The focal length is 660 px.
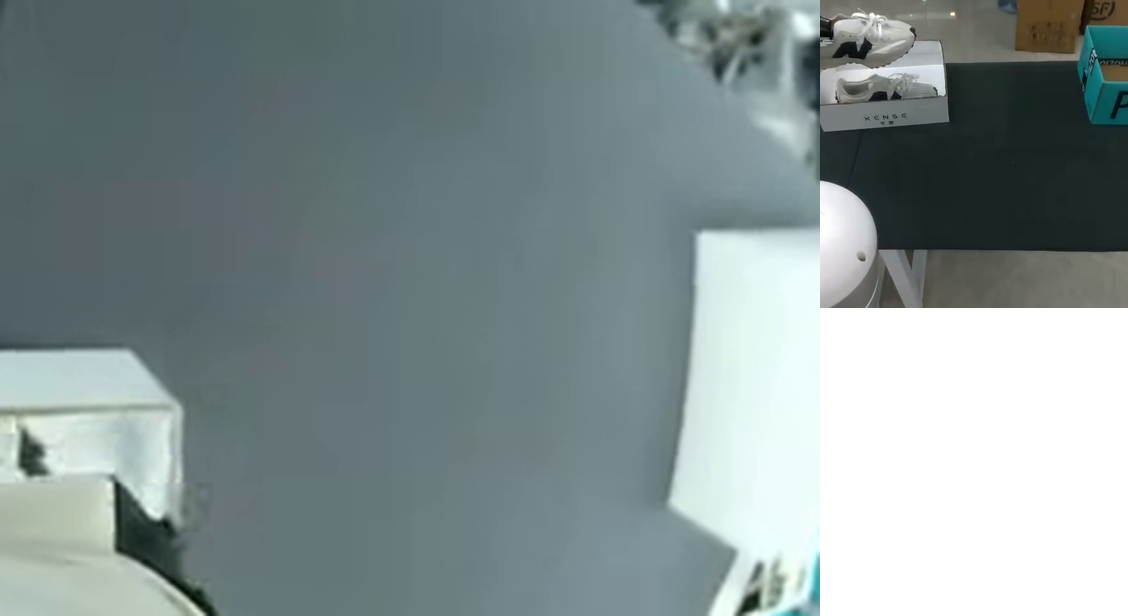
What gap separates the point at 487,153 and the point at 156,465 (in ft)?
1.012

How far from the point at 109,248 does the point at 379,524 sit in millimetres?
270

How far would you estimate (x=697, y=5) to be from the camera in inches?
53.45

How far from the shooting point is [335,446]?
42.1 cm

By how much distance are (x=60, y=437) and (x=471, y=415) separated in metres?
0.314

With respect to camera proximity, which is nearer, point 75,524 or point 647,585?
point 75,524

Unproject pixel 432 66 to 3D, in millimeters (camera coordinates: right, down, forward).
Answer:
(20, -160, 415)

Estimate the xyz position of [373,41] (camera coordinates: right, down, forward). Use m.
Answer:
(-0.016, -0.168, 0.389)

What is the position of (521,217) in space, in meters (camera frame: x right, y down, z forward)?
(0.083, -0.067, 0.476)

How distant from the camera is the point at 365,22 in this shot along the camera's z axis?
38.4 centimetres

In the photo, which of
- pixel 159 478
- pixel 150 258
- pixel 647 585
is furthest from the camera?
pixel 647 585

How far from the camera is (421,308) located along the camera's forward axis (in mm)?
440

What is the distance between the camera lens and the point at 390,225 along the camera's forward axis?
41.6 cm

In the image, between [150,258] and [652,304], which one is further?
[652,304]

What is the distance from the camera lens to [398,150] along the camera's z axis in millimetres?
410

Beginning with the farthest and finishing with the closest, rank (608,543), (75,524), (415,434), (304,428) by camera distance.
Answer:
(608,543)
(415,434)
(304,428)
(75,524)

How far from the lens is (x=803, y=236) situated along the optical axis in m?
0.634

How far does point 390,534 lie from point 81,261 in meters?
0.292

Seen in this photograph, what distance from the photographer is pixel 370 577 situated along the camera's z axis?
459 millimetres

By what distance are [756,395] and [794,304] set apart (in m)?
0.097

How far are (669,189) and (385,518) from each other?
1.285 ft

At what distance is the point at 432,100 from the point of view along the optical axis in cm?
41.8

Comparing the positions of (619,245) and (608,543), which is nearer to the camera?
(619,245)
